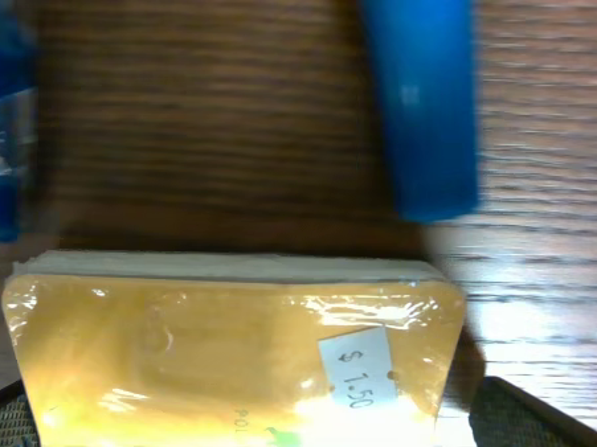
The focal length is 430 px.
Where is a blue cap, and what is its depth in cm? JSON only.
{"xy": [420, 39], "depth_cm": 6.1}
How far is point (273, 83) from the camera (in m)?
0.076
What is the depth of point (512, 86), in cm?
7.7
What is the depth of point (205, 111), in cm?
7.8
